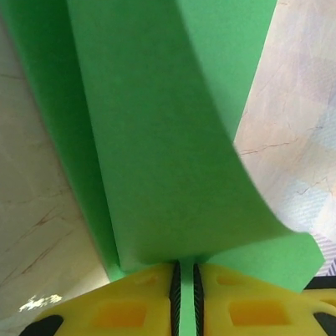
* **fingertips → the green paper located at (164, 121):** 2in
